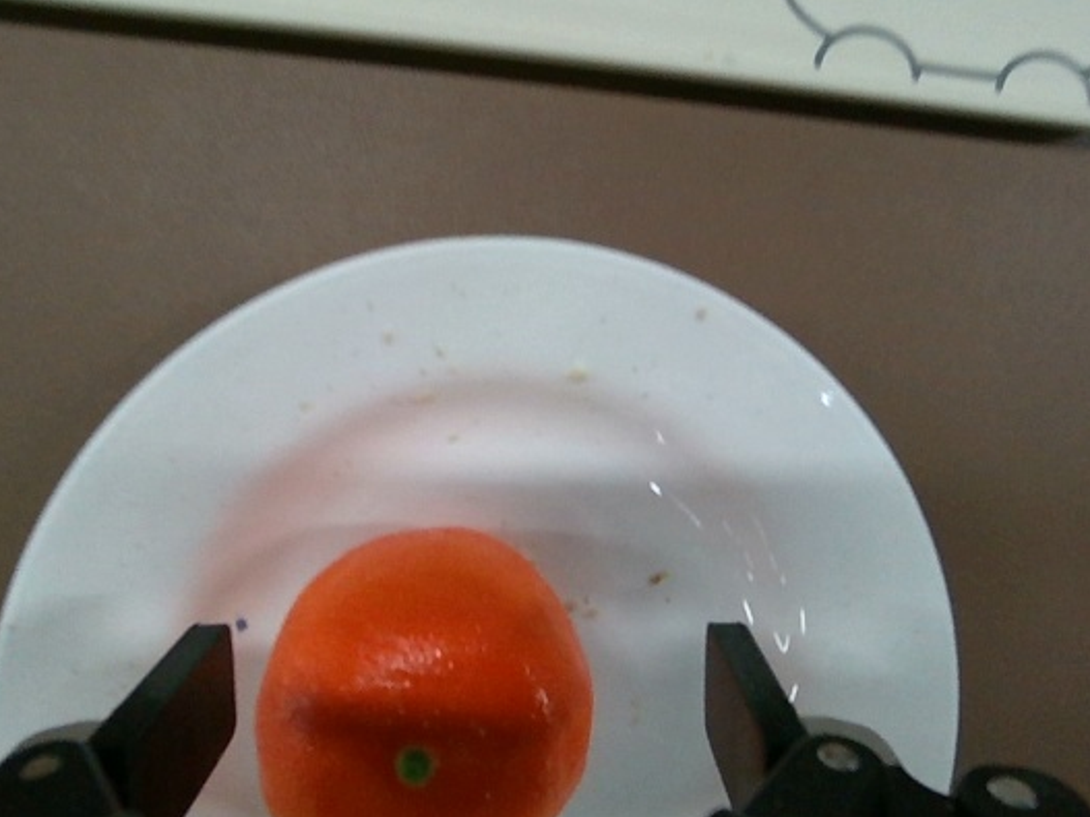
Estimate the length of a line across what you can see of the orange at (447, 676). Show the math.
Actual size ≈ 6.8 cm
Opposite edges: (265, 676), (588, 676)
Size in pixels = 588 - 265 = 323 px
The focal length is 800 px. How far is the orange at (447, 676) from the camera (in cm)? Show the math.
Depth = focal length · actual size / size in pixels = 800 · 6.8 / 323 = 16.8 cm
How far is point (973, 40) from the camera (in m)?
0.225
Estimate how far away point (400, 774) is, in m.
0.153
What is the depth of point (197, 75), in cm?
20.6
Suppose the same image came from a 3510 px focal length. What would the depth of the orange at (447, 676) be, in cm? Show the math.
Depth = focal length · actual size / size in pixels = 3510 · 6.8 / 323 = 73.9 cm
